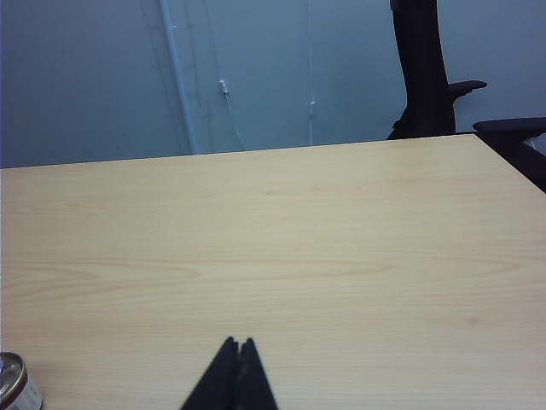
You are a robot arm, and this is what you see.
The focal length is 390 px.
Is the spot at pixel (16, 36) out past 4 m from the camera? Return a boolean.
False
